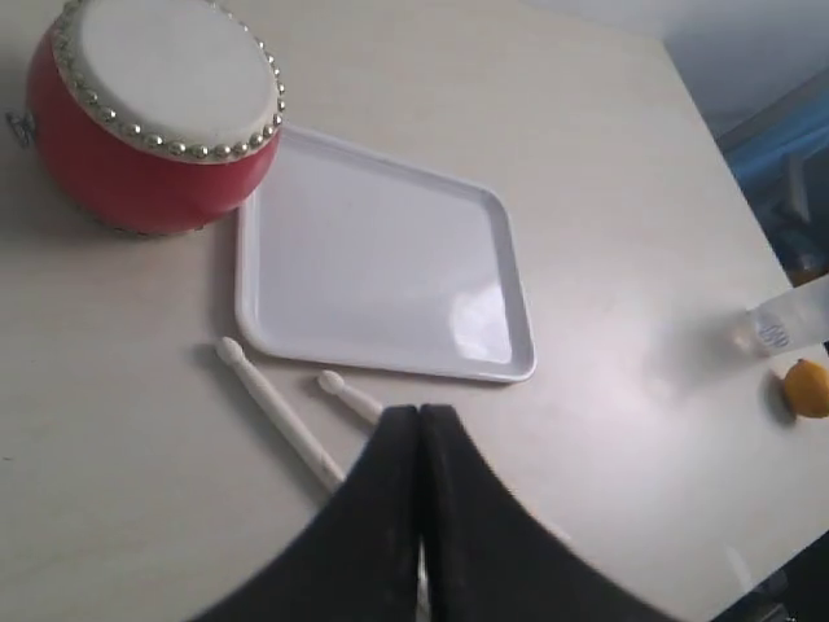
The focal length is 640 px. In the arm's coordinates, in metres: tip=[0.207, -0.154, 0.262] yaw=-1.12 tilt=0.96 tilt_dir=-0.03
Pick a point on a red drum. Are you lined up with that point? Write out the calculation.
Red drum: pixel (123, 195)
Going straight down, the gripper lands at: (111, 544)
Gap right in the picture ≈ -0.038 m
Gap up in the picture ≈ 0.174 m
Picture right, in the arm's axes = (cos(yaw), sin(yaw)) = (cos(-1.12), sin(-1.12)) = (0.436, -0.900)
Picture up, in the arm's axes = (-sin(yaw), cos(yaw)) = (0.900, 0.436)
Move = gap right × picture right + gap up × picture up = -0.038 × (0.436, -0.900) + 0.174 × (0.900, 0.436) = (0.140, 0.110) m
Target = tip + move = (0.207, -0.154) + (0.140, 0.110) = (0.347, -0.044) m
Length of the move = √(0.140² + 0.110²) = 0.178 m
Lined up (within 0.02 m)? 0.178 ≥ 0.02, so no
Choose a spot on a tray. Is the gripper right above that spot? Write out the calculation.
Tray: pixel (377, 259)
Going straight down, the gripper lands at: (111, 544)
Gap right in the picture ≈ 0.153 m
Gap up in the picture ≈ 0.215 m
Picture right, in the arm's axes = (cos(yaw), sin(yaw)) = (cos(-1.12), sin(-1.12)) = (0.436, -0.900)
Picture up, in the arm's axes = (-sin(yaw), cos(yaw)) = (0.900, 0.436)
Move = gap right × picture right + gap up × picture up = 0.153 × (0.436, -0.900) + 0.215 × (0.900, 0.436) = (0.260, -0.044) m
Target = tip + move = (0.207, -0.154) + (0.260, -0.044) = (0.467, -0.198) m
Length of the move = √(0.260² + (-0.044)²) = 0.264 m
Lined up (within 0.02 m)? 0.264 ≥ 0.02, so no
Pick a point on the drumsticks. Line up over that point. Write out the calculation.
Drumsticks: pixel (279, 408)
Going straight down, the gripper lands at: (111, 544)
Gap right in the picture ≈ 0.081 m
Gap up in the picture ≈ 0.082 m
Picture right, in the arm's axes = (cos(yaw), sin(yaw)) = (cos(-1.12), sin(-1.12)) = (0.436, -0.900)
Picture up, in the arm's axes = (-sin(yaw), cos(yaw)) = (0.900, 0.436)
Move = gap right × picture right + gap up × picture up = 0.081 × (0.436, -0.900) + 0.082 × (0.900, 0.436) = (0.109, -0.037) m
Target = tip + move = (0.207, -0.154) + (0.109, -0.037) = (0.316, -0.191) m
Length of the move = √(0.109² + (-0.037)²) = 0.115 m
Lined up before moving (within 0.02 m)? 0.115 ≥ 0.02, so no
